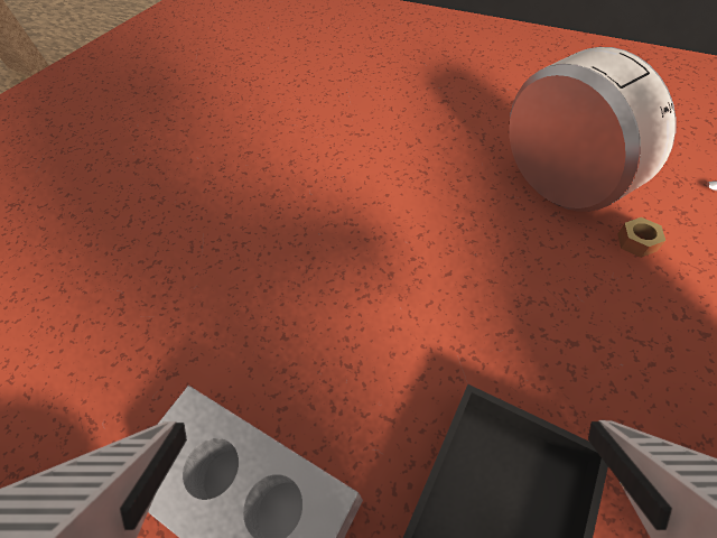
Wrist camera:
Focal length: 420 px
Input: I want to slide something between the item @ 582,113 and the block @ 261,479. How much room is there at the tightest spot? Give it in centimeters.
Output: 19
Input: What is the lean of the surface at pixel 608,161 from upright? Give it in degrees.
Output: 0
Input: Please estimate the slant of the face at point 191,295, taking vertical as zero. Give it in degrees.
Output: 90
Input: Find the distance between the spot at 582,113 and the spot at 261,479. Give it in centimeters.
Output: 23
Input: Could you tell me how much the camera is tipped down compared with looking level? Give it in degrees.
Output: 54
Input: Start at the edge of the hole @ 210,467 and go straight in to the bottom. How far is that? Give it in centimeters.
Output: 2
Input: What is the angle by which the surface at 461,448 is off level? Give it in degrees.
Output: 0
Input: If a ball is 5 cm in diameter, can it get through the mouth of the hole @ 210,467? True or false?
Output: false
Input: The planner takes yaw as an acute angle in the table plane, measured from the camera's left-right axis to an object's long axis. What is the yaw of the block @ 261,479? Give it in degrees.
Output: 30
